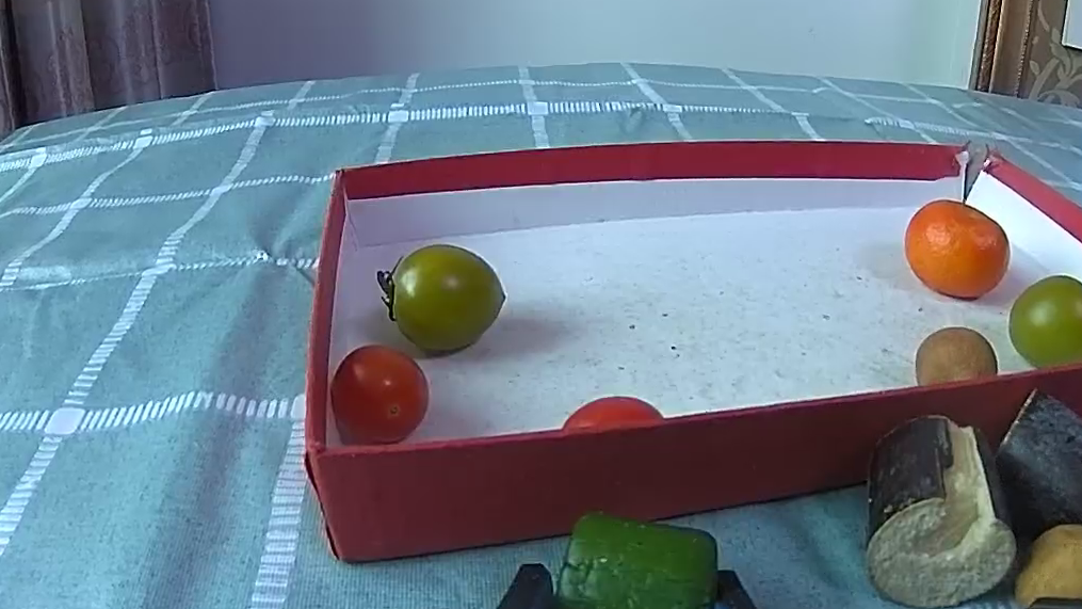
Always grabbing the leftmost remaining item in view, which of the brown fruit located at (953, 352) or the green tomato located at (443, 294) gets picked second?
the brown fruit

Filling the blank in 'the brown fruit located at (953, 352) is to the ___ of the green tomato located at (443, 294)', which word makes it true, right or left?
right

